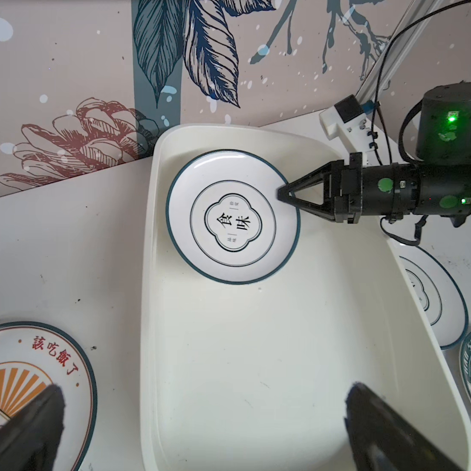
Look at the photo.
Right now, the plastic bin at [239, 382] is 27.8 cm from the gripper tips.
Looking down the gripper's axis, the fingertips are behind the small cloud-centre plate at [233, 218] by 32.3 cm.
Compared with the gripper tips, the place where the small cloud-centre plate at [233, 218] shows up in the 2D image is higher.
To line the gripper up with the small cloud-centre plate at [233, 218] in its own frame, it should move 4.8 cm to the right and 8.3 cm down.
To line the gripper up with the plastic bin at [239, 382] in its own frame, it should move 4.6 cm to the right and 21.5 cm down.
